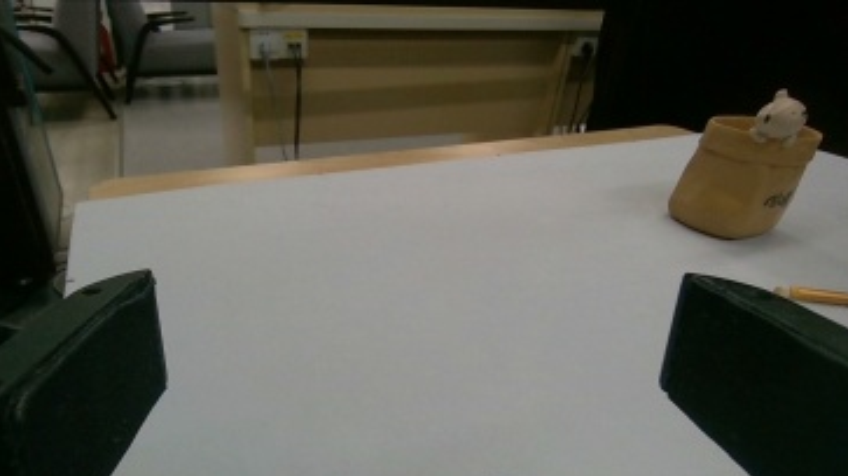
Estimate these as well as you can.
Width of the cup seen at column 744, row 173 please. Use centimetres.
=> About 8 cm
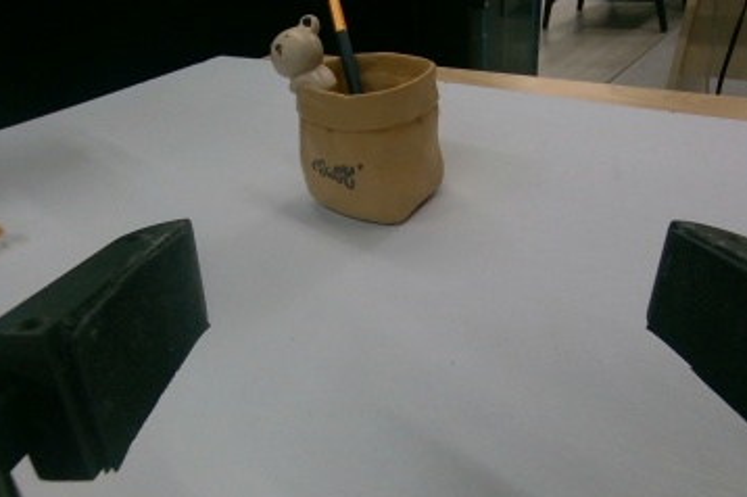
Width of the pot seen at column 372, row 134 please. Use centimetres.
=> About 8 cm
